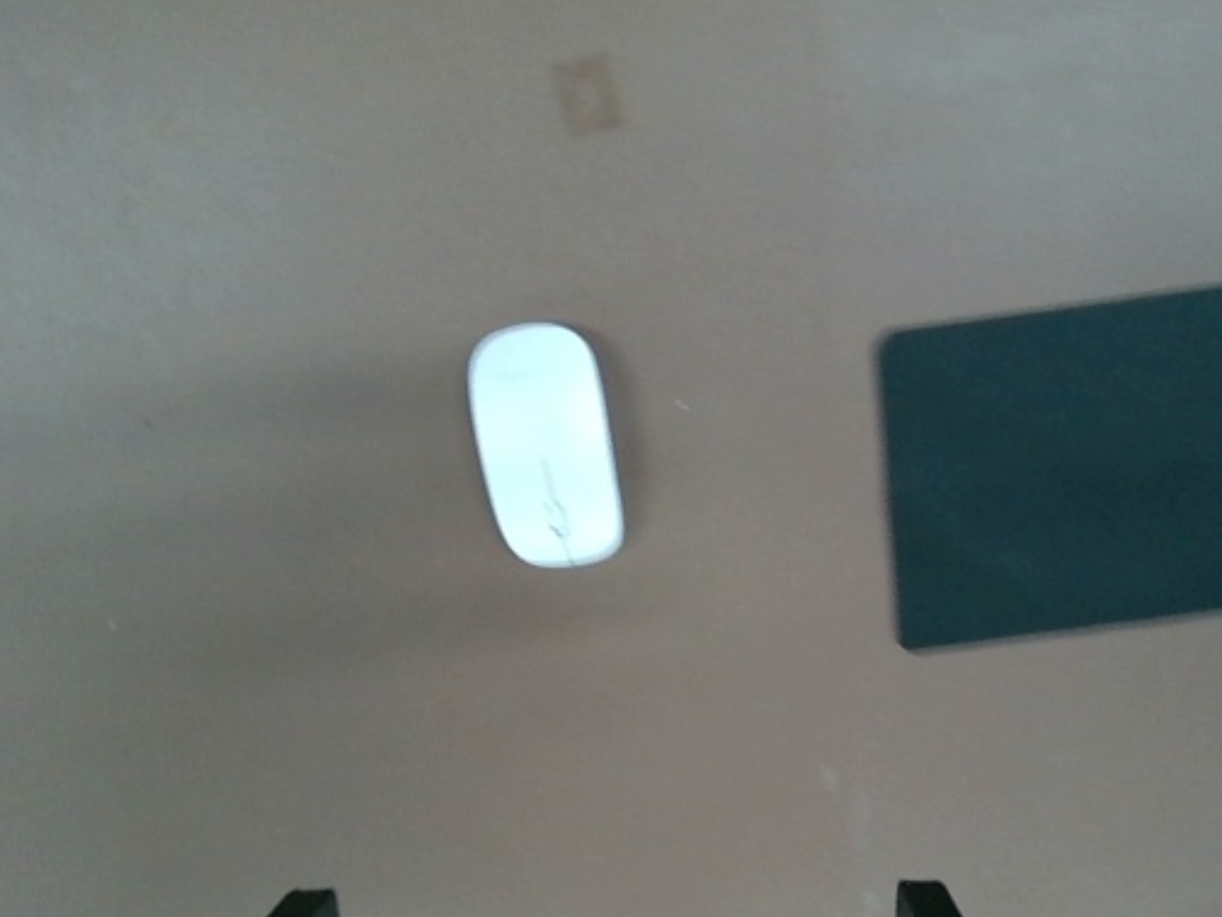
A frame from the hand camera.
Operator: From the image, estimate how long the mouse seen at <537, 384> really is. A rough figure will do. Reply in plain English.
Robot: Looks like 12 cm.
Operator: Let me know whether the mouse seen at <537, 384> exceeds 11 cm in width. Yes or no?
Robot: no
